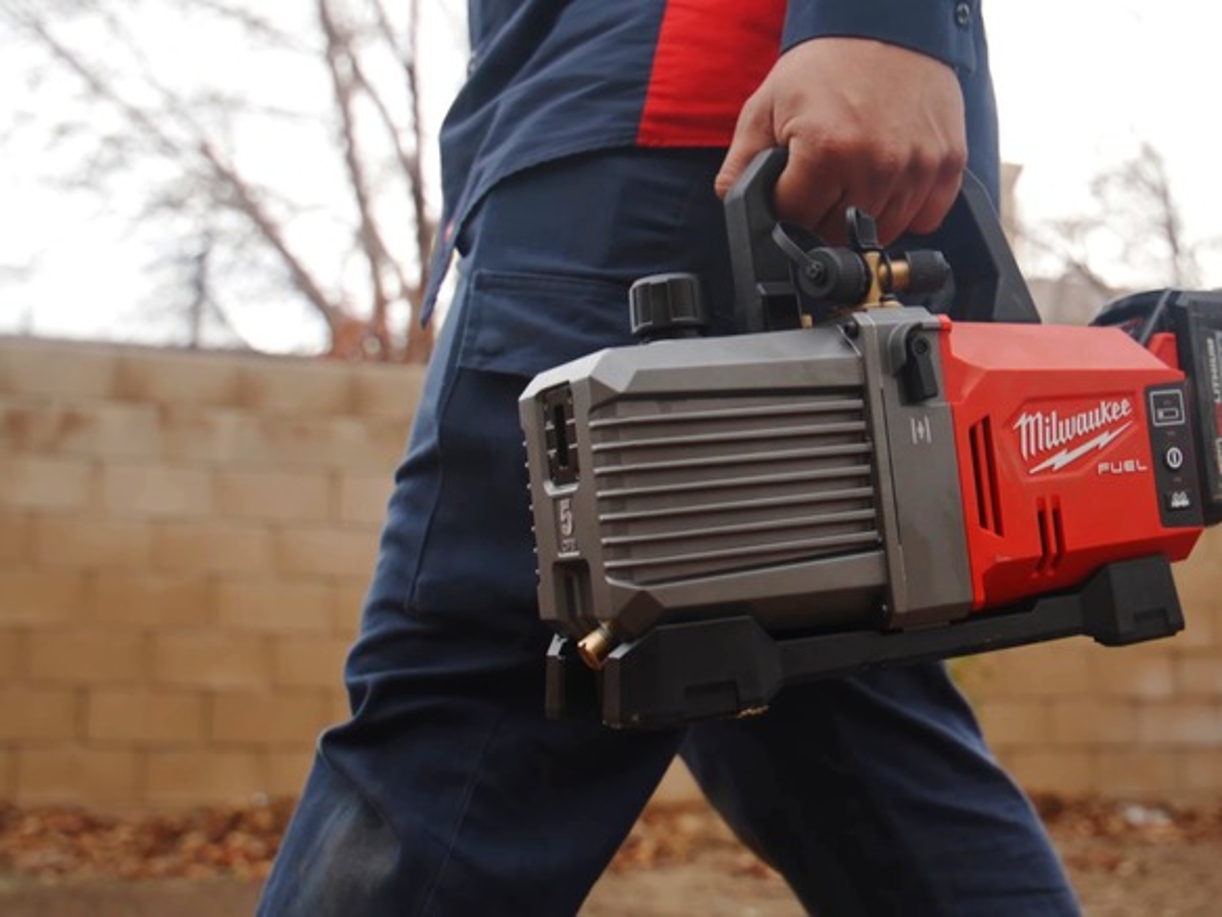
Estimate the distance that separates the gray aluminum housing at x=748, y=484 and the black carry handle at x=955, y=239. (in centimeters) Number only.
25.4
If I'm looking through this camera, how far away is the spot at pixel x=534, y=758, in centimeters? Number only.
121.7
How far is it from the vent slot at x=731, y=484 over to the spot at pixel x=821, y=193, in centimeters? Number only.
16.1
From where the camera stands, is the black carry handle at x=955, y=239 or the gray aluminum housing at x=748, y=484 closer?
gray aluminum housing
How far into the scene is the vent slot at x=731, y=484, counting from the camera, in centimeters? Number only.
110.4
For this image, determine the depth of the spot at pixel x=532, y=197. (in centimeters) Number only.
122.9
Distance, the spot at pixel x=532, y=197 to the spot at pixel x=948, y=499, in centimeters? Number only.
25.4
